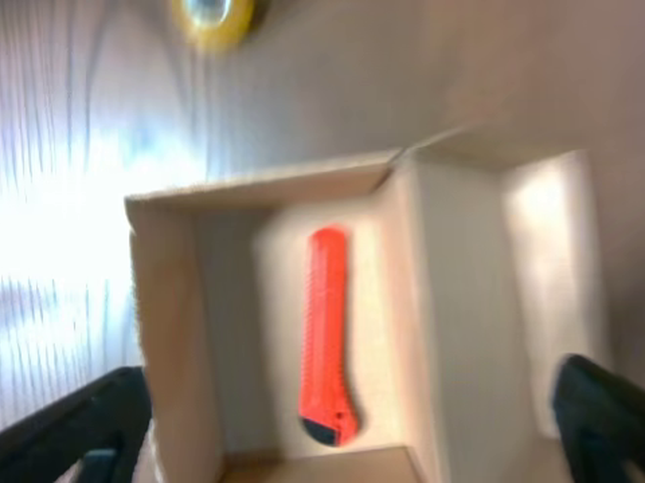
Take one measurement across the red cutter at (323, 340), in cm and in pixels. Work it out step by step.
Actual size ≈ 15.8 cm
Edge pixels: (317, 231), (330, 444)
Size in the image = √((330 - 317)² + (444 - 231)²) = 213 px
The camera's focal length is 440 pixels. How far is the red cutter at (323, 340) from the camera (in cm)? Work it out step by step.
Distance = focal length × actual size / size in the image = 440 × 15.8 / 213 = 32.6 cm
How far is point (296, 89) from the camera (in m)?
0.34
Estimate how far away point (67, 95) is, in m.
0.33
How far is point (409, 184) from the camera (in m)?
0.23
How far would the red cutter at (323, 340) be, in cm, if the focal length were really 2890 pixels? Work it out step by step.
Distance = focal length × actual size / size in the image = 2890 × 15.8 / 213 = 214.4 cm
